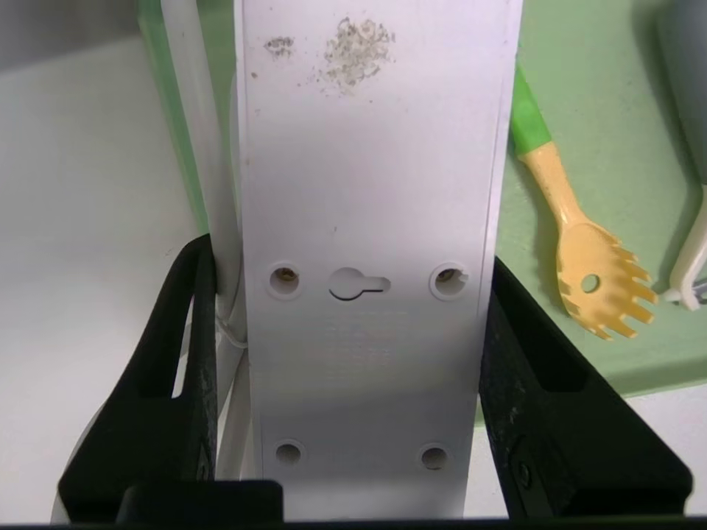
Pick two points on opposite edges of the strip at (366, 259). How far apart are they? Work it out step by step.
Physical size ≈ 5.3 cm
Edges: (242, 259), (493, 259)
Size in the image = 493 - 242 = 251 px
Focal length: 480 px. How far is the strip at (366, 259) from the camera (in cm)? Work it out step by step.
Distance from the camera = focal length × physical size / size in the image = 480 × 5.3 / 251 = 10.1 cm
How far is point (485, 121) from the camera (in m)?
0.094
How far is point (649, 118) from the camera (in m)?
0.220
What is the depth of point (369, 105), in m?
0.094
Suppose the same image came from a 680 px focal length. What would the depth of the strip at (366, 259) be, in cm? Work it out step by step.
Distance from the camera = focal length × physical size / size in the image = 680 × 5.3 / 251 = 14.4 cm
